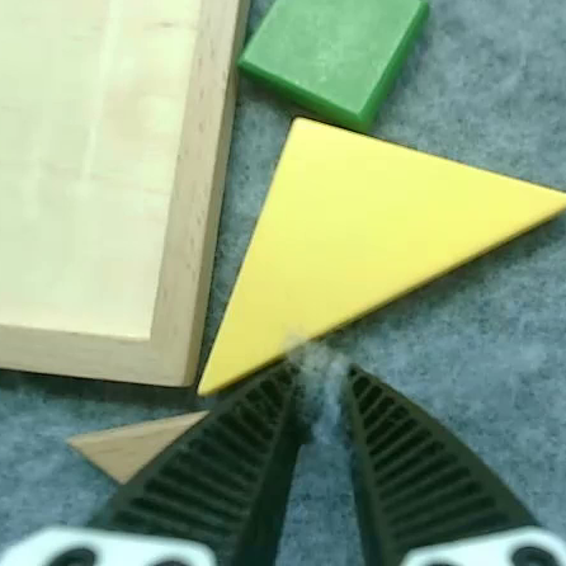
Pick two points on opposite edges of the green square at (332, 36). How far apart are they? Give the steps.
Real span ~ 3.5 cm
Edges: (271, 6), (398, 70)
Span in pixels = sqrt((398 - 271)**2 + (70 - 6)**2) = 142 px
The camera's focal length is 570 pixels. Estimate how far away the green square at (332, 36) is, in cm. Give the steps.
Depth = focal length * real span / span in pixels = 570 * 3.5 / 142 = 14.0 cm
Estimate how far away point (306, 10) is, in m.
0.139
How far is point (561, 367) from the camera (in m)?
0.134
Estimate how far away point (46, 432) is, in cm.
13.7
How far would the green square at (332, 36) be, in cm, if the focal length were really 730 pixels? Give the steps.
Depth = focal length * real span / span in pixels = 730 * 3.5 / 142 = 18.0 cm
